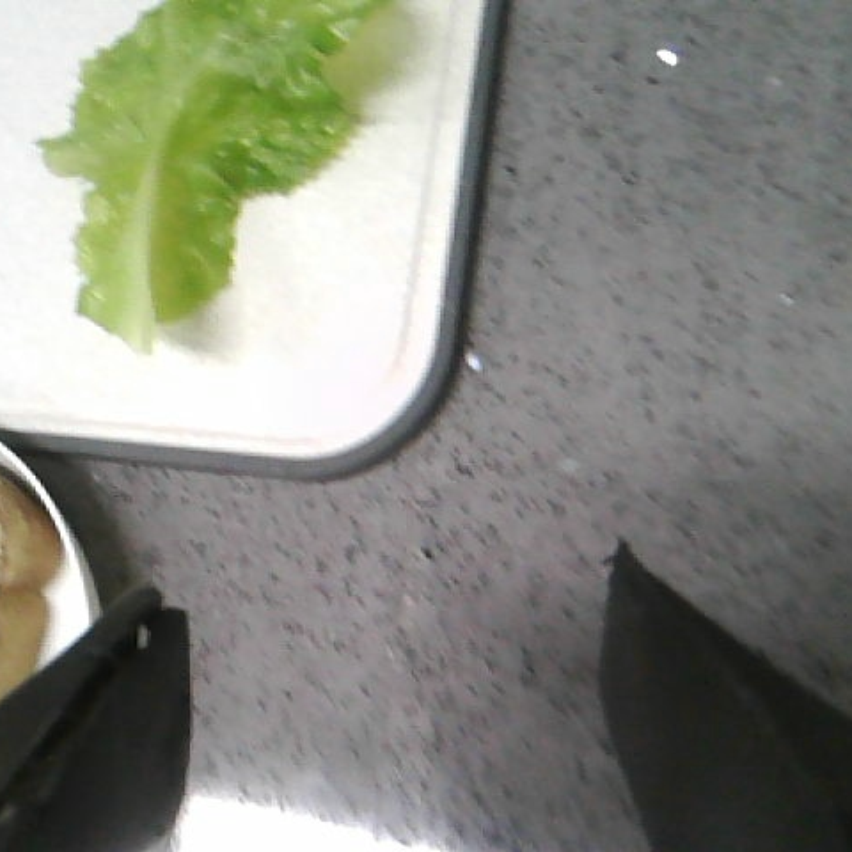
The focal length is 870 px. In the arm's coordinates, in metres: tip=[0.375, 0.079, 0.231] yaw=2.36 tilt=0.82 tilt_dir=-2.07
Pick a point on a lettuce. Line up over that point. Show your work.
Lettuce: at (210, 110)
Going straight down, the gripper lands at: (528, 715)
Offset right in the image ≈ -0.082 m
Offset up in the image ≈ 0.186 m
Image right, in the arm's axes = (cos(yaw), sin(yaw)) = (cos(2.36), sin(2.36)) = (-0.710, 0.704)
Image up, in the arm's axes = (-sin(yaw), cos(yaw)) = (-0.704, -0.710)
Move = offset right × image right + offset up × image up = -0.082 × (-0.710, 0.704) + 0.186 × (-0.704, -0.710) = (-0.073, -0.190) m
Goal = tip + move = (0.375, 0.079) + (-0.073, -0.190) = (0.302, -0.111) m
Distance to move = √((-0.073)² + (-0.190)²) = 0.204 m
Lined up before the move (within 0.02 m)? 0.204 ≥ 0.02, so no
